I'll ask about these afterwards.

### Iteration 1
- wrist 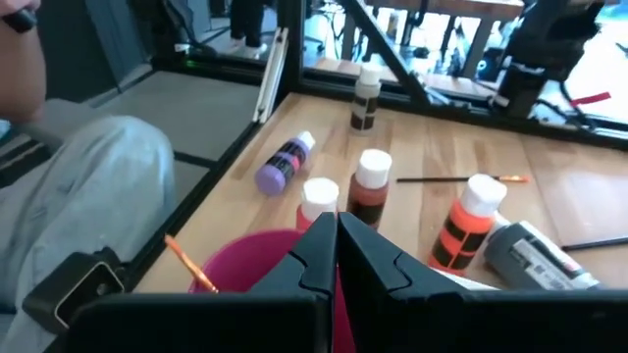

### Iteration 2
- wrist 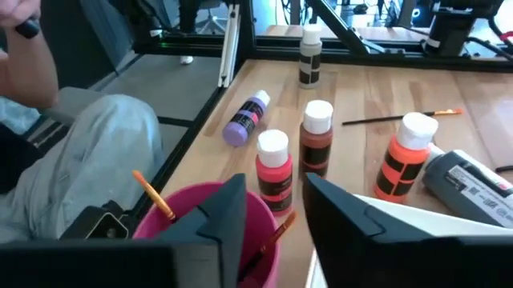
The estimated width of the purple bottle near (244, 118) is 33 millimetres.
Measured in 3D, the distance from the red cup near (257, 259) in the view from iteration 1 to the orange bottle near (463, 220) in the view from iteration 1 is 172 millimetres.
